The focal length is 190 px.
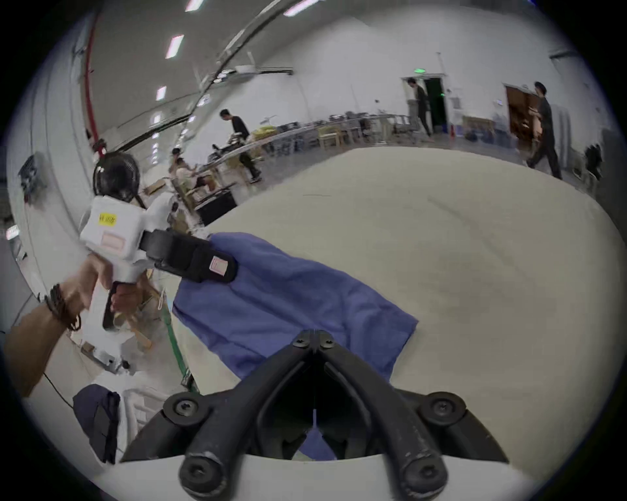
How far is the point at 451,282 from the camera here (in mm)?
230

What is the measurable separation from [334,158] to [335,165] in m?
0.223

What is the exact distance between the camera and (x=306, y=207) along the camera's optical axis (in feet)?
1.870

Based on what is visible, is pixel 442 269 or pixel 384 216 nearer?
pixel 442 269

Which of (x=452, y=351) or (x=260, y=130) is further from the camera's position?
(x=260, y=130)

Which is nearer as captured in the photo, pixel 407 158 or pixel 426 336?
pixel 426 336

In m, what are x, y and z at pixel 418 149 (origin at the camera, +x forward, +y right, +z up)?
(0.929, 0.653, 0.635)

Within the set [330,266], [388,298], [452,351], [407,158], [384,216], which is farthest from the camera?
[407,158]

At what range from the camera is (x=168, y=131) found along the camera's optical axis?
5.913 meters

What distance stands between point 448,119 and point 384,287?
6844 mm

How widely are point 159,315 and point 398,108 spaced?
25.141 ft

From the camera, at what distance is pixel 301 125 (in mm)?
7542

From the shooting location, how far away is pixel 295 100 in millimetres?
6754

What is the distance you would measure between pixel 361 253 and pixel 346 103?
7.897 meters

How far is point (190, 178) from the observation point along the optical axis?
118.45 inches

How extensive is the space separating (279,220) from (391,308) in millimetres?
420

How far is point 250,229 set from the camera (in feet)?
1.823

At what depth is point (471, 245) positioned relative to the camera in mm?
268

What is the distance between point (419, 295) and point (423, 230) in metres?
0.166

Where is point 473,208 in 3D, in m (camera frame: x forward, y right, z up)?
(0.346, 0.402, 0.106)

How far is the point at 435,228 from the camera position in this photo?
333 millimetres

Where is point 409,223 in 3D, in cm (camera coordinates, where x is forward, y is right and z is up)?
(37.1, 21.2, 6.0)

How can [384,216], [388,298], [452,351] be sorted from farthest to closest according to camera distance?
[384,216] > [388,298] > [452,351]
